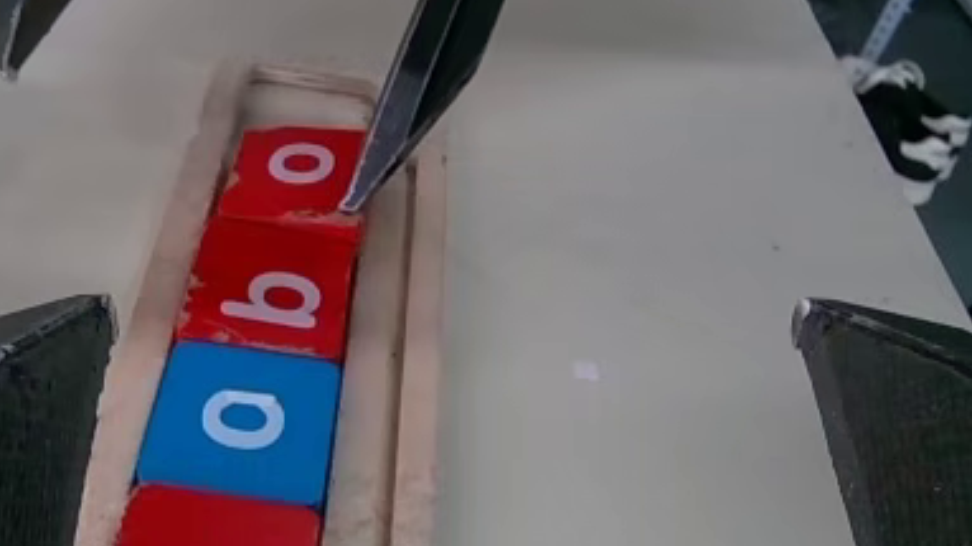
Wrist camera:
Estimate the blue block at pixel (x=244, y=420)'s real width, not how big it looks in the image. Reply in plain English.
Edge to edge, the blue block at pixel (x=244, y=420) spans 31 mm.
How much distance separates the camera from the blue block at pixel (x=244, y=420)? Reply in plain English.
Measured from the camera, the blue block at pixel (x=244, y=420) is 176 mm away.
